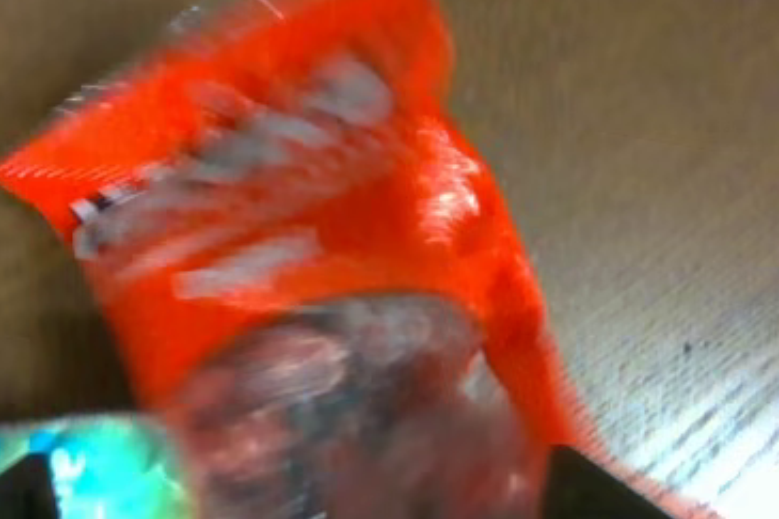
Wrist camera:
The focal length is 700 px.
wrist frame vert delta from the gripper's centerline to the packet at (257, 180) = Up 0.6 centimetres
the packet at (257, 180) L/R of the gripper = Left
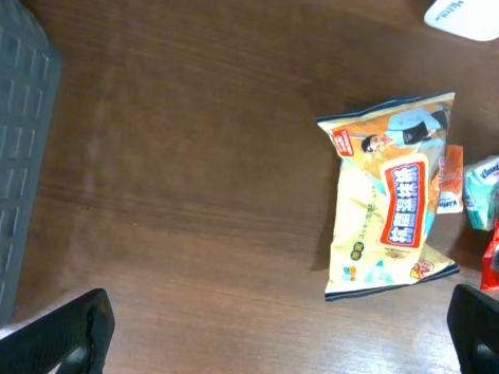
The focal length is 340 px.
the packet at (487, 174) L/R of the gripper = Right
